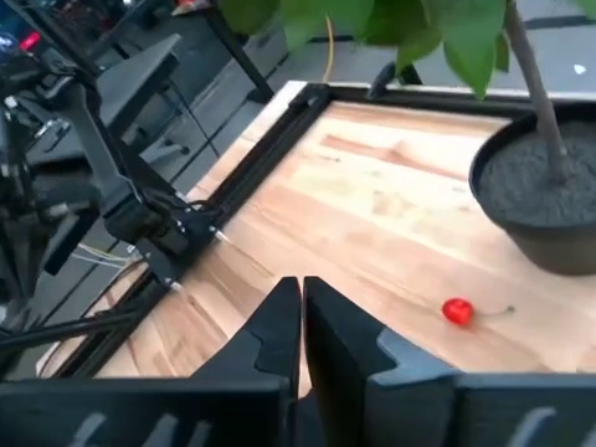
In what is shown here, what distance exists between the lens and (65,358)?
67.2 centimetres

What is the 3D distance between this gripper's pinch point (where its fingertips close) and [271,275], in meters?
0.44

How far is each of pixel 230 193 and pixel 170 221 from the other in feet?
0.39

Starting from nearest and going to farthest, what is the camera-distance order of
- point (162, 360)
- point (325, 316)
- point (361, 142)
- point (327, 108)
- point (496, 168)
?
point (325, 316), point (496, 168), point (162, 360), point (361, 142), point (327, 108)

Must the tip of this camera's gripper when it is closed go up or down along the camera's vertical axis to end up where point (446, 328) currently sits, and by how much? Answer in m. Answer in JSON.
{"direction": "down", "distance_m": 0.077}

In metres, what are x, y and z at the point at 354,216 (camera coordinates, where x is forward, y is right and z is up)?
(0.528, 0.072, 0.009)

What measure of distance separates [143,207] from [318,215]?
253 mm

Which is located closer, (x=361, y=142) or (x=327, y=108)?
(x=361, y=142)

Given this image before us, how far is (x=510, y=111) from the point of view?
0.48m

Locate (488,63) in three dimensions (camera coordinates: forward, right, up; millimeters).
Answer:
(150, 68, 57)

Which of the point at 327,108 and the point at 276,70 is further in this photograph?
the point at 276,70

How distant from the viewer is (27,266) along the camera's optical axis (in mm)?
373

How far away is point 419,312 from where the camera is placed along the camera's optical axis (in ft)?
1.32

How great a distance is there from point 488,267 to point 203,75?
11.426 feet

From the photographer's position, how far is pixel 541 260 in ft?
1.12

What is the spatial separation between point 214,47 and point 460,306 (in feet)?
11.61

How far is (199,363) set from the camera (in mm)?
514

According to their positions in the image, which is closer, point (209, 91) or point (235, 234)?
point (235, 234)

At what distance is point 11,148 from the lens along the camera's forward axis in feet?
1.21

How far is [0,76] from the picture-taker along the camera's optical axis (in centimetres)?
41.4

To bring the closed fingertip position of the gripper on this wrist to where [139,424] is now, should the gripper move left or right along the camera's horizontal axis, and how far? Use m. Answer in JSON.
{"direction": "left", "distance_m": 0.016}

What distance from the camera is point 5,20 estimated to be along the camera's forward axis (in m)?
0.99

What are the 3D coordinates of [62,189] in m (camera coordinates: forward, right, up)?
(0.412, -0.253, 0.037)

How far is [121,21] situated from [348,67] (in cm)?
181.5

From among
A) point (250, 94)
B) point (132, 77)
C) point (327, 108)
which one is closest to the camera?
point (327, 108)

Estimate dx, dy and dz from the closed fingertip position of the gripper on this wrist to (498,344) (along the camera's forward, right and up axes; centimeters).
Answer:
(23.7, 16.5, -8.2)

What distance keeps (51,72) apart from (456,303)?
0.64 metres
